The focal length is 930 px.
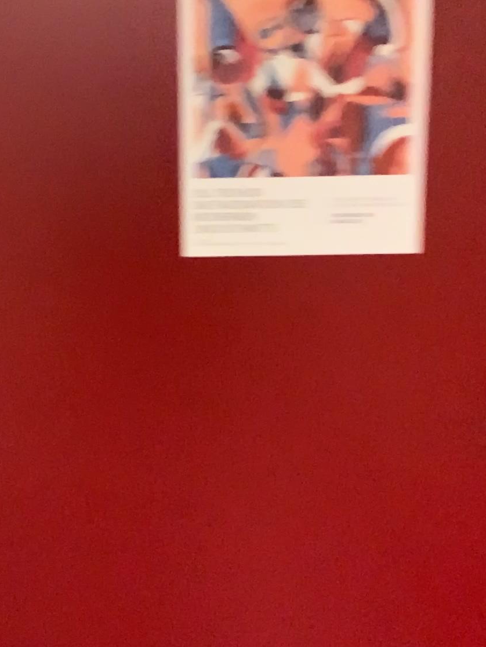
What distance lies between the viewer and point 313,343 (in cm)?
120

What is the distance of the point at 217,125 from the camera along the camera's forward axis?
1135mm

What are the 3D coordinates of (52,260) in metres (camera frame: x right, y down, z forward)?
(-0.24, -0.08, 1.16)

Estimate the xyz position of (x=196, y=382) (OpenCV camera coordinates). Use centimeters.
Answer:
(-6, 8, 121)

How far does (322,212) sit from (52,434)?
0.45 m

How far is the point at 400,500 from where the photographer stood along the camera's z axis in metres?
1.28

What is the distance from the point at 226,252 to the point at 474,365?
36 cm

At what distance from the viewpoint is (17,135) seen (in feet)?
3.66

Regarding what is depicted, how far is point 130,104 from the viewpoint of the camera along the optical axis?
1.12 metres

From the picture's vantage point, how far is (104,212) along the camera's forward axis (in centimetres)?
115

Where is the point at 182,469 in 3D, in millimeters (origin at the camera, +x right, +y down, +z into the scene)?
(-80, 194, 1246)

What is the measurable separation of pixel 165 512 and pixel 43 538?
168 mm

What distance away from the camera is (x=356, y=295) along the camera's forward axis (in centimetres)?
120

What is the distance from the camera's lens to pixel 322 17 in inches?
43.5

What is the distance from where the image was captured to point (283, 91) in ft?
3.68
